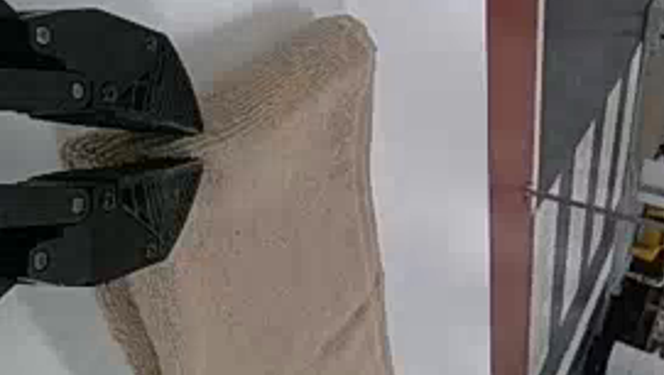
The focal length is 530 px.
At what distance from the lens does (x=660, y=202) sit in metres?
6.616

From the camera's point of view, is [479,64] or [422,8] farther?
[479,64]

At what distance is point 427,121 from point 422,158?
3.1 centimetres

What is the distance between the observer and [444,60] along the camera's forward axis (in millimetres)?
427

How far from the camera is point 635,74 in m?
5.531

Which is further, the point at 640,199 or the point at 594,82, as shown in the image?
the point at 640,199

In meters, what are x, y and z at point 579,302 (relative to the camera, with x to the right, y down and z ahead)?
(2.785, 1.296, 5.826)

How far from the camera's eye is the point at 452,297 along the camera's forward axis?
0.570m

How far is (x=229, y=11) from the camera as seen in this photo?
0.256 m

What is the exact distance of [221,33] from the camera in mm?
256

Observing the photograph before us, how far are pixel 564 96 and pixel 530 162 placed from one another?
65.8 cm

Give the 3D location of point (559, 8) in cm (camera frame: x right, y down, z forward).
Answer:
(144.4, -113.1, 316.5)

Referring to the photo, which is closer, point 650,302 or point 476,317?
point 476,317

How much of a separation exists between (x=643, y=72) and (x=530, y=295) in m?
3.438

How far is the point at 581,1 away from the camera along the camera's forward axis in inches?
137.52

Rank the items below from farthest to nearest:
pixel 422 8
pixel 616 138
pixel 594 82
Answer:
pixel 616 138 → pixel 594 82 → pixel 422 8

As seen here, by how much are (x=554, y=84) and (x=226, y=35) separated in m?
3.604

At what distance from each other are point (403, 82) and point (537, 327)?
4681 millimetres

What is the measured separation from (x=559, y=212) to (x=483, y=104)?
4147mm

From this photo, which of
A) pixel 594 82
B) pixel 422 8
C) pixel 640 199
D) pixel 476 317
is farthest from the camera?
pixel 640 199

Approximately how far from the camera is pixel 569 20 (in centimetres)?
337.3

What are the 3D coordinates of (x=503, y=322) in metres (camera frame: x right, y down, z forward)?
(1.244, 0.971, 3.807)

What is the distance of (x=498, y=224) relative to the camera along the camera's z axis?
3235mm
